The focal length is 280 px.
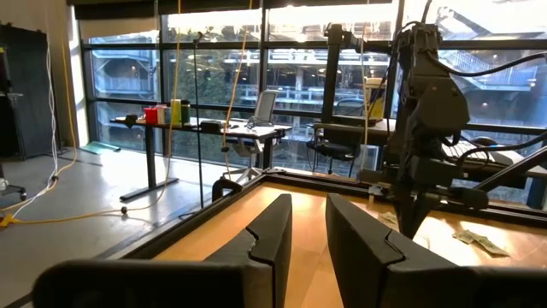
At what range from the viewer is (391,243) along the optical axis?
6.6 centimetres

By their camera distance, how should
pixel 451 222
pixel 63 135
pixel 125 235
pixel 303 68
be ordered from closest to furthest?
1. pixel 451 222
2. pixel 125 235
3. pixel 303 68
4. pixel 63 135

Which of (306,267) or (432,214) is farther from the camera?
(432,214)

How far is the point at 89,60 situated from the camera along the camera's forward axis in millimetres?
4286

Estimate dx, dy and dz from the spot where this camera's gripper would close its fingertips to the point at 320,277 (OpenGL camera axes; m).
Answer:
(0.055, -0.160, -0.302)

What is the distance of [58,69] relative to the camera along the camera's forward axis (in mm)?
3951

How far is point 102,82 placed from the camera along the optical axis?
14.136 feet

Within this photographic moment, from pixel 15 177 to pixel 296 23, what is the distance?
12.603 ft

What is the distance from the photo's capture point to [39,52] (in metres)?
3.700

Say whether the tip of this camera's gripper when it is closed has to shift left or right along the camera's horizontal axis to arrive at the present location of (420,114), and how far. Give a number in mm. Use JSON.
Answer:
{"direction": "right", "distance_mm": 189}

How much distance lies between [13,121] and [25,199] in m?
1.491

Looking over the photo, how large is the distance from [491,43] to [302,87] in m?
1.924

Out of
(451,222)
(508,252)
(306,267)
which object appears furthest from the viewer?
(451,222)

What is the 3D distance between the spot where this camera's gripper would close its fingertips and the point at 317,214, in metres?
0.550

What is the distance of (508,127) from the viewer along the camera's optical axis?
271.1cm

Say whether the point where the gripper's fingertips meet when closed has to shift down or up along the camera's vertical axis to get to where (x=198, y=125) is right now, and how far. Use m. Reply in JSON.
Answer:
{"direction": "up", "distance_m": 0.291}

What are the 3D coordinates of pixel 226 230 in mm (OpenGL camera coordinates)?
(-99, -143, -543)

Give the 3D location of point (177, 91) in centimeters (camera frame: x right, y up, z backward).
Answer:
(-140.2, 92.6, -391.1)

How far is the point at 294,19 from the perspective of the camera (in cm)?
322.2

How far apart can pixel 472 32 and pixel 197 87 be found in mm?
3166

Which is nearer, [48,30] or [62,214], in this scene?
[62,214]

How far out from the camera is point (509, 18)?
8.313 feet

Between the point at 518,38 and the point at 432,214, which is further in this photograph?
the point at 518,38

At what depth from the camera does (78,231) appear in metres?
2.224

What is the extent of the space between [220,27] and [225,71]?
21.40 inches

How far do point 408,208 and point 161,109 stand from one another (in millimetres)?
2383

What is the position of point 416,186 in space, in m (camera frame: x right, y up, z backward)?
(0.213, -0.043, -0.417)
